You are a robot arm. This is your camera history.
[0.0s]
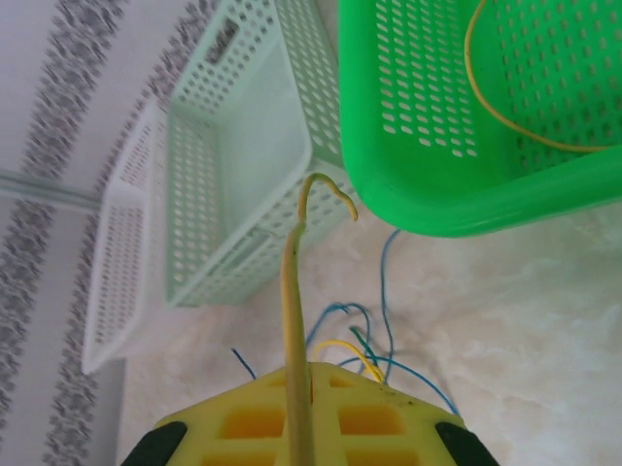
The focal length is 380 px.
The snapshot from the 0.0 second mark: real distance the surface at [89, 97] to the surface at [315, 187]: 54.1 cm
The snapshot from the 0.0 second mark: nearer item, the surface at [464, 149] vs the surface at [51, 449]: The surface at [464, 149]
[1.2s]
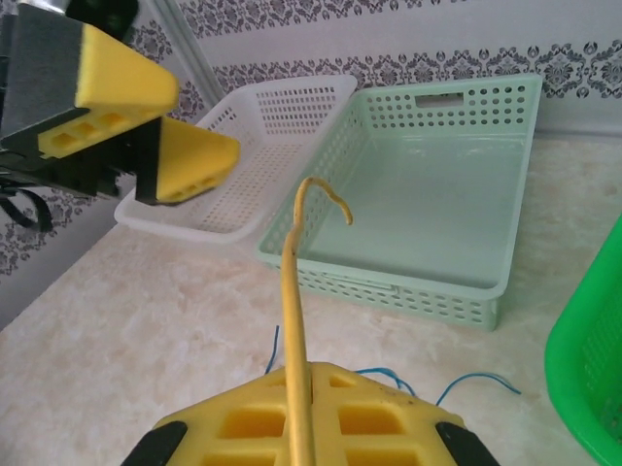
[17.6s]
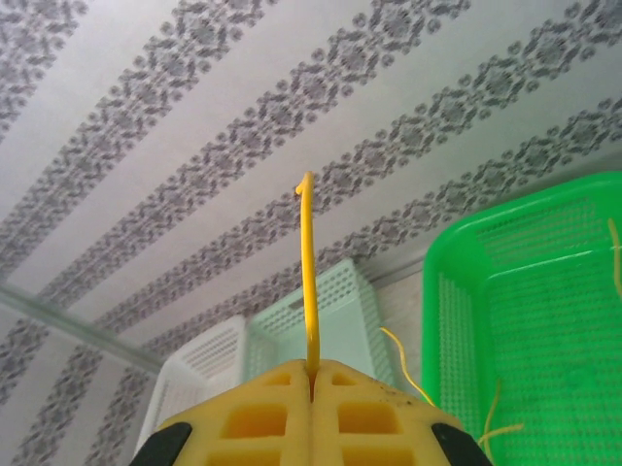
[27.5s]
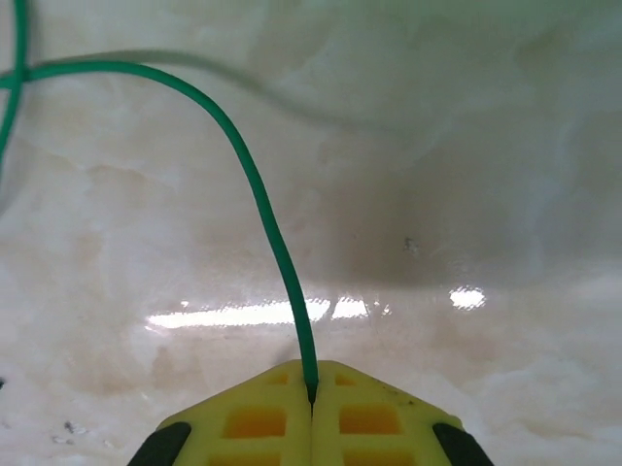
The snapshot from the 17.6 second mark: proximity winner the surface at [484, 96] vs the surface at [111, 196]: The surface at [484, 96]
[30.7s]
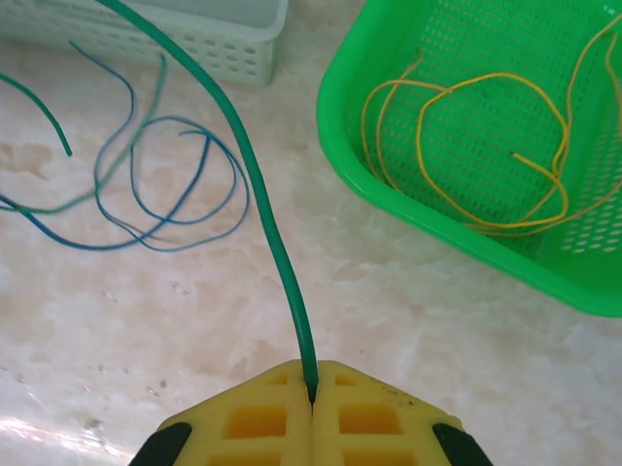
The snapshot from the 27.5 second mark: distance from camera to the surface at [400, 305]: 11.7 cm
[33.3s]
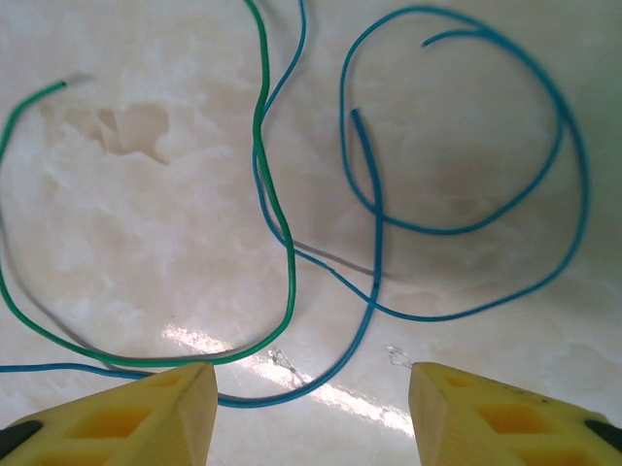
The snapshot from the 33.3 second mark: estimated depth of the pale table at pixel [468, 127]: 14.7 cm
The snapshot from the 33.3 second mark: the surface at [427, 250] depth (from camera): 15.4 cm
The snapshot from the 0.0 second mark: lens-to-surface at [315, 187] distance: 27.3 cm
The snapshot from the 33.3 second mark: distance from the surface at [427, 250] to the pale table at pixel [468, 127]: 5.0 cm
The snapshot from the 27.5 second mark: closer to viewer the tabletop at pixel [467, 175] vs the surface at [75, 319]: The tabletop at pixel [467, 175]
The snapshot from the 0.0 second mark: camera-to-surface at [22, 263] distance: 74.9 cm
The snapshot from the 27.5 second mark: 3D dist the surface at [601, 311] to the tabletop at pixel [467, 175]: 5.7 cm
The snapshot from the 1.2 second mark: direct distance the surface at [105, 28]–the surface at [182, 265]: 40.0 cm
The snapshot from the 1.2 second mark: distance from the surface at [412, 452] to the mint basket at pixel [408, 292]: 30.5 cm
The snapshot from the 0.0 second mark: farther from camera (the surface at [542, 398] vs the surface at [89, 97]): The surface at [89, 97]
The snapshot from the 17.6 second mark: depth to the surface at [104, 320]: 90.7 cm
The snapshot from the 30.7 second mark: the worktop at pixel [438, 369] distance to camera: 30.8 cm
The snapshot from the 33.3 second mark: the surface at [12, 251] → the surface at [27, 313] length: 3.4 cm
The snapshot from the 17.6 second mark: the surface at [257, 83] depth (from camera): 48.3 cm
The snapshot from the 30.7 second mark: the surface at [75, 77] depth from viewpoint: 31.5 cm
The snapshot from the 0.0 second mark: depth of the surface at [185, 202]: 47.4 cm
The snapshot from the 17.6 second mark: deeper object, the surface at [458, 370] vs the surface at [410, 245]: The surface at [410, 245]
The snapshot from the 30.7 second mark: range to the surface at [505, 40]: 37.0 cm
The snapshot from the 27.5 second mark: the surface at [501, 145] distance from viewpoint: 10.0 cm
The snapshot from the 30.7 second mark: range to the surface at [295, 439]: 5.9 cm
